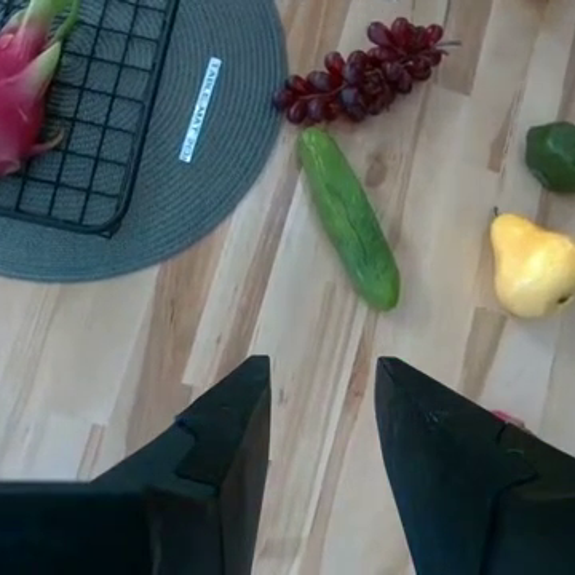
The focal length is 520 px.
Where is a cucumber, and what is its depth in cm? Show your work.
Location: (347, 214)
Edge pixels: (306, 130), (391, 308)
Apparent span = sqrt((391 - 306)^2 + (308 - 130)^2) = 197 px
Actual span: about 16.3 cm
Depth = focal length * actual span / apparent span = 520 * 16.3 / 197 = 43.0 cm
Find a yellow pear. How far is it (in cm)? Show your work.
Location: (542, 261)
Edge pixels: (541, 227), (541, 315)
Apparent span = 315 - 227 = 88 px
Actual span: about 6.9 cm
Depth = focal length * actual span / apparent span = 520 * 6.9 / 88 = 40.8 cm
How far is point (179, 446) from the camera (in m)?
0.07
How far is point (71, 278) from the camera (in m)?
0.41
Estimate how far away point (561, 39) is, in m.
0.49
